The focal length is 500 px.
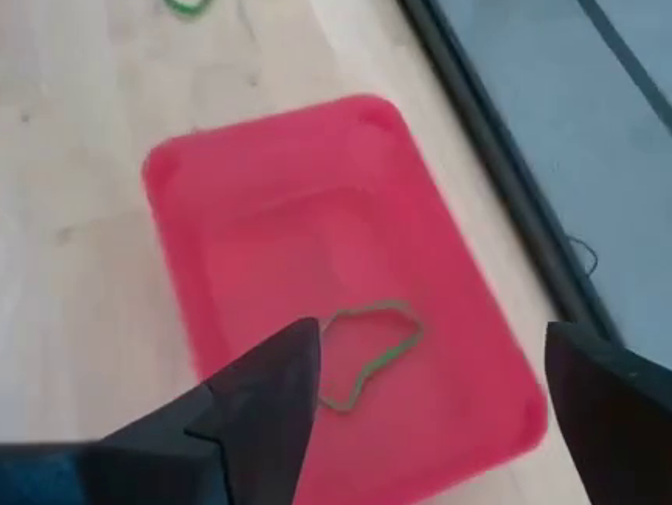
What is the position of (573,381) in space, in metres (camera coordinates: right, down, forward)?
(0.043, 0.023, 0.087)

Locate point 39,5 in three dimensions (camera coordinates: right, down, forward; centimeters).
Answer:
(-20.1, -16.9, 36.8)

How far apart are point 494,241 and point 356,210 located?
85 millimetres

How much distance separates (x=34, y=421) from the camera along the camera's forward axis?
250 millimetres

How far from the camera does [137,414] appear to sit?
25.2 centimetres

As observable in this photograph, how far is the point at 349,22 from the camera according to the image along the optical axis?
371 mm

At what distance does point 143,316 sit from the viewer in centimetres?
27.3

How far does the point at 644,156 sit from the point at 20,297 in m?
1.550

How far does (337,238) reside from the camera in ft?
0.962

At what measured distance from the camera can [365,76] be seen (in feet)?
1.144

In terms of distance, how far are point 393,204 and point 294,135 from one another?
2.69 inches

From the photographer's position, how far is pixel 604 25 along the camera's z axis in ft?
5.260

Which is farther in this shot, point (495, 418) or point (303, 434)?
point (495, 418)

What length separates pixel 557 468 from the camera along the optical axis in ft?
0.789

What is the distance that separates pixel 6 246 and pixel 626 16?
194.4cm

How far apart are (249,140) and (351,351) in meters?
0.118

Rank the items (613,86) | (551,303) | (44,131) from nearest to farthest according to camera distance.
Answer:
(551,303), (44,131), (613,86)

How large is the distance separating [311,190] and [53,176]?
149 millimetres

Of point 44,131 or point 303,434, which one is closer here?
point 303,434

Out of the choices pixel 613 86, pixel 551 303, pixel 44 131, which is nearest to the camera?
pixel 551 303

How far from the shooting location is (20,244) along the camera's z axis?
289 millimetres

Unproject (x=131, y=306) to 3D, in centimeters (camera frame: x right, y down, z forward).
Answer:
(-10.6, 2.8, 27.5)

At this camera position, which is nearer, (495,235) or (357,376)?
(357,376)
